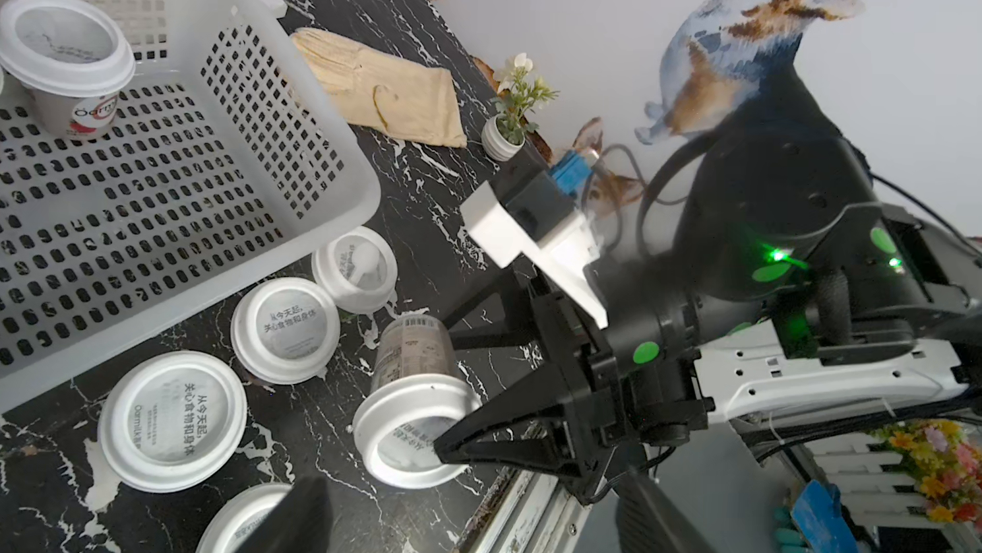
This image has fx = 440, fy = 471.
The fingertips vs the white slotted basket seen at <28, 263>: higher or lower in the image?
lower
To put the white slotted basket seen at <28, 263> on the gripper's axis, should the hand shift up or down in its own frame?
down
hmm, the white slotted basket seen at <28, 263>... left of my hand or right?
left
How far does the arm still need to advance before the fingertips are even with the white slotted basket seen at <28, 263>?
19.5 centimeters
